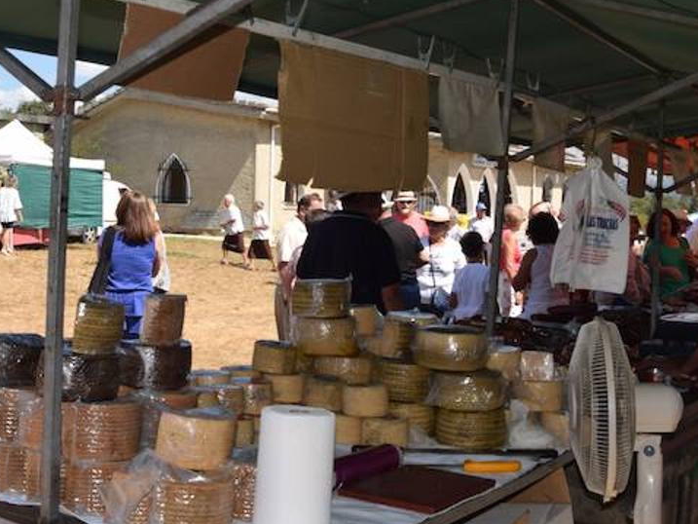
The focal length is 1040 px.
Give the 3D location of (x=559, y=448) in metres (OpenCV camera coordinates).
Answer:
(0.71, 0.63, 3.64)

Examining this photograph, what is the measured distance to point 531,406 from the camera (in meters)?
3.73

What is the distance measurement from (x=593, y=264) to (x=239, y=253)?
21.1m

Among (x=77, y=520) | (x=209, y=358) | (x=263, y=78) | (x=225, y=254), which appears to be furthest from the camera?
(x=225, y=254)

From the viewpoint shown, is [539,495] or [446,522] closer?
[446,522]

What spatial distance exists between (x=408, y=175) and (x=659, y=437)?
1863 millimetres

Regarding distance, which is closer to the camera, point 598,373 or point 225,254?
point 598,373

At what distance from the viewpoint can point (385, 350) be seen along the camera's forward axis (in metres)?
3.78

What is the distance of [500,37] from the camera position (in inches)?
237

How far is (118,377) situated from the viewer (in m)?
3.04

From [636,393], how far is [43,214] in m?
23.7

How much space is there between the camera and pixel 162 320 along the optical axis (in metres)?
3.38

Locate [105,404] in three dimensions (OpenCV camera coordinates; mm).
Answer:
(-675, 395, 2880)

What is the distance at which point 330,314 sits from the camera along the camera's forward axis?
3.73 metres

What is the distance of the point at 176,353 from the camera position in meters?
3.34

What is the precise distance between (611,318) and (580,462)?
3263 mm

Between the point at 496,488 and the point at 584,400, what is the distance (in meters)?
0.44

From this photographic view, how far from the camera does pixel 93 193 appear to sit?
83.8ft

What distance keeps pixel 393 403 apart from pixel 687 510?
78.1 inches

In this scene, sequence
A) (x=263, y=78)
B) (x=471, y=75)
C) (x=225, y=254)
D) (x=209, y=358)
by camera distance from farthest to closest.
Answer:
(x=225, y=254) → (x=209, y=358) → (x=263, y=78) → (x=471, y=75)

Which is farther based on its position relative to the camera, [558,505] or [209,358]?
[209,358]

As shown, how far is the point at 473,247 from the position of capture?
30.0 ft

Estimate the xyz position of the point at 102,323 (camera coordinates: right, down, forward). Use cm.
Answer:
(-74, 19, 311)
